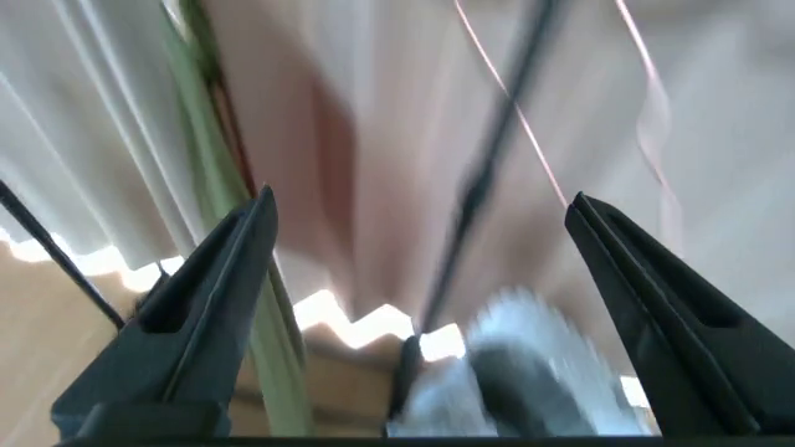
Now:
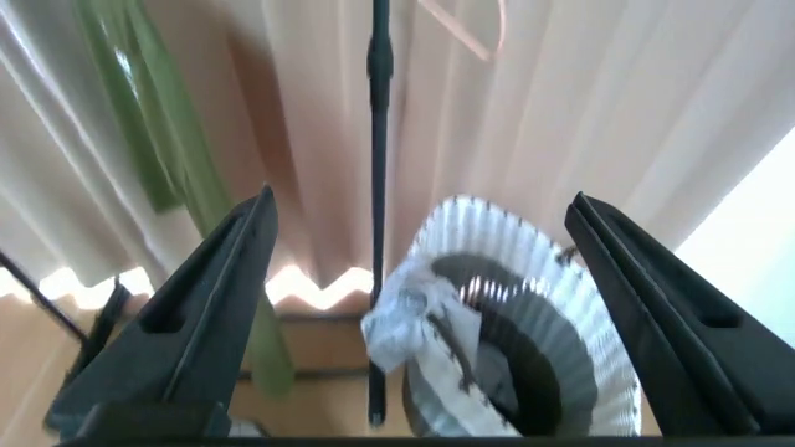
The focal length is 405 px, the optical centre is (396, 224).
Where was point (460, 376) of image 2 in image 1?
out of view
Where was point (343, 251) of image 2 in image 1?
[384, 289]
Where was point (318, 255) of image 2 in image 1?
[358, 290]
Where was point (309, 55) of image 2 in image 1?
[396, 123]
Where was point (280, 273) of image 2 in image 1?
[313, 296]
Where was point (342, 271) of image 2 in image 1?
[376, 305]
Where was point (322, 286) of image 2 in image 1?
[353, 318]
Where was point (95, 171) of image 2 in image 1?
[156, 180]
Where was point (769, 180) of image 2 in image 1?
out of view
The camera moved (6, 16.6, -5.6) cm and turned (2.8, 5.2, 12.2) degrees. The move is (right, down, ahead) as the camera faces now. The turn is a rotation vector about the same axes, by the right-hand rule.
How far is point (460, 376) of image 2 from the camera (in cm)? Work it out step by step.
Same point in image 1: out of view, so can't triangulate
Depth by eye ≈ 54.6 cm
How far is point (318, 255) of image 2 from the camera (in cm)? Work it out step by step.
Same point in image 1: (358, 290)
Lens distortion: small
Corrected for the turn = (358, 290) rotated by (-2.8, -5.2, -12.2) degrees = (338, 322)
Parallax in y = 322 − 255 = 67 px
Pixels from centre = 322 − 224 = 98 px
Depth = (focal length × move down − pixels from centre × move ahead) ÷ parallax = (405 × 16.6 − 98 × (-5.6)) ÷ 67 = (6723 − (-548.8)) ÷ 67 = 7271.8 ÷ 67 = 108.5 cm
